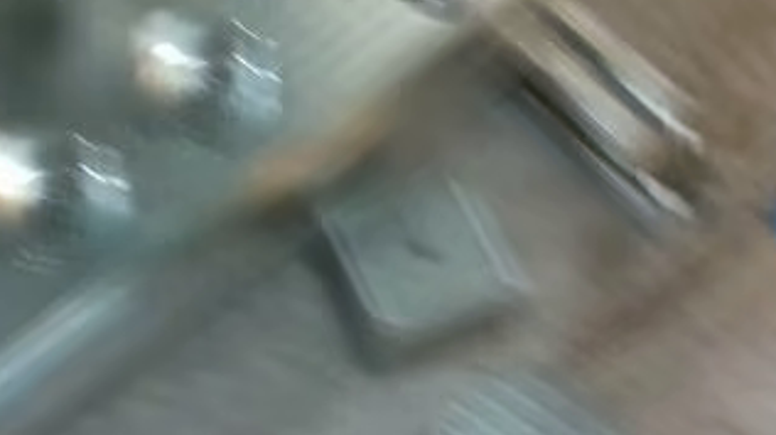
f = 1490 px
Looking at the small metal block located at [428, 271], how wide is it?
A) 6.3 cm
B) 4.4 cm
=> B)
